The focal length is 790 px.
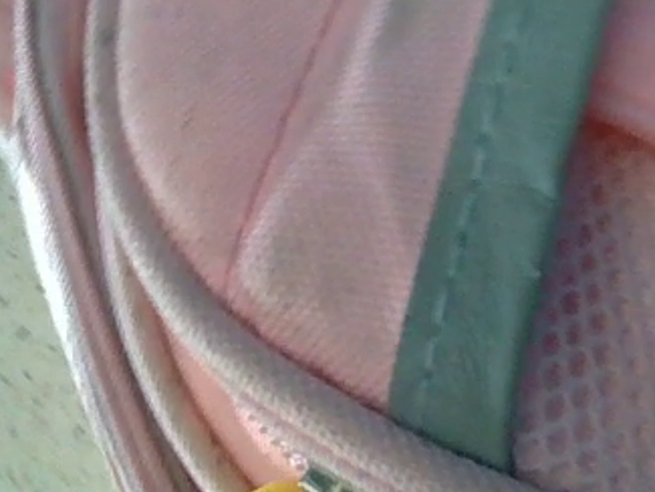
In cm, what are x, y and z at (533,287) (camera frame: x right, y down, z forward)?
(1.8, 0.4, 6.9)

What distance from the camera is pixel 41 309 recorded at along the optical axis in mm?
233

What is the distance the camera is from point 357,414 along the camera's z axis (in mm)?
70

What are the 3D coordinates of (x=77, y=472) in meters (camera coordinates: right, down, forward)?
(-0.070, 0.063, 0.220)

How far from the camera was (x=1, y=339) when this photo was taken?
23.7 centimetres

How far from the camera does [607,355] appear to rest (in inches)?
2.66

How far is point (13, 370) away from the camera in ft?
0.767

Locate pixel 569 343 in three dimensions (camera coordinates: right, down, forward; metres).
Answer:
(0.021, 0.009, 0.069)

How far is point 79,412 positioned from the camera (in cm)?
22.3

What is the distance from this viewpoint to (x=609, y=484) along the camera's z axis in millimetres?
64

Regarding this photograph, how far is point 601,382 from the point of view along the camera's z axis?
0.220 feet

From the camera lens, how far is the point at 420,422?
69mm
